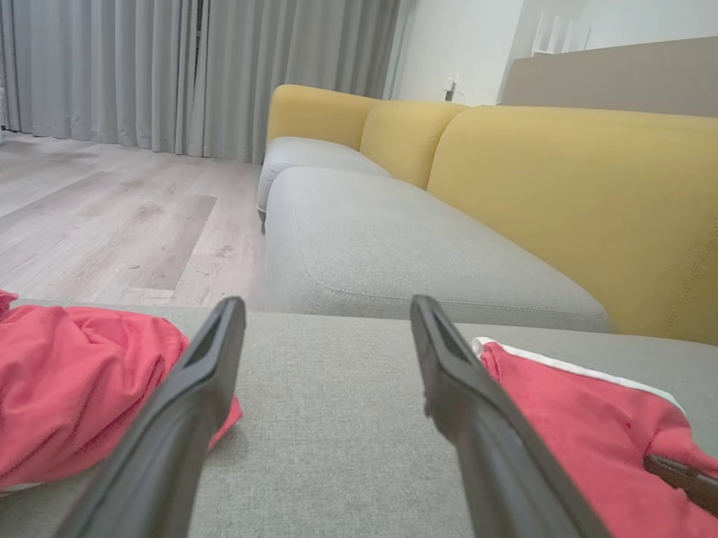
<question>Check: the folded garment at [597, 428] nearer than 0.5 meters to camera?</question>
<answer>Yes.</answer>
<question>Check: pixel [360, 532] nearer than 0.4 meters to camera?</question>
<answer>Yes.</answer>
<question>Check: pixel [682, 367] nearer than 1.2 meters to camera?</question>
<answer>Yes.</answer>
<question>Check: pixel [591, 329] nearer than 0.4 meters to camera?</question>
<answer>No.</answer>
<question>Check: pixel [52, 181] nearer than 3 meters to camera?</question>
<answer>Yes.</answer>
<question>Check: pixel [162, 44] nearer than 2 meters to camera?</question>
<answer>No.</answer>
